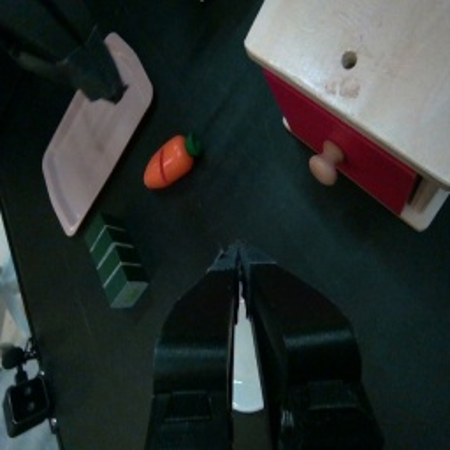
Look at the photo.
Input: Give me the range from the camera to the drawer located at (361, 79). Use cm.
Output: 16.1 cm
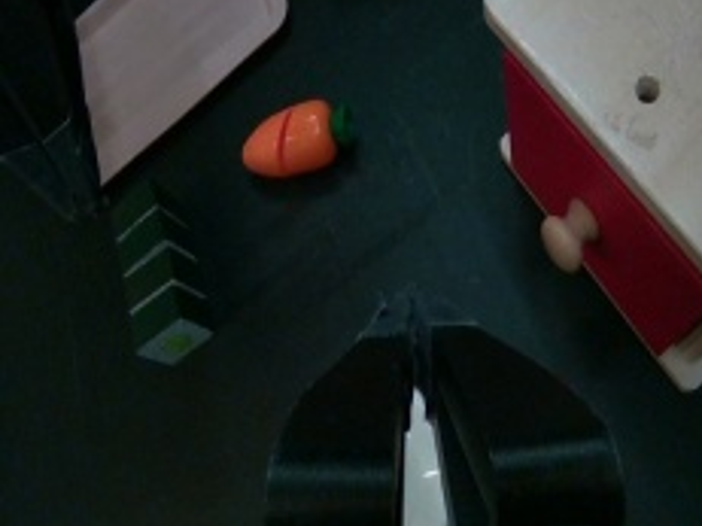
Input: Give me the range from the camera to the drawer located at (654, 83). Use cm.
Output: 18.3 cm
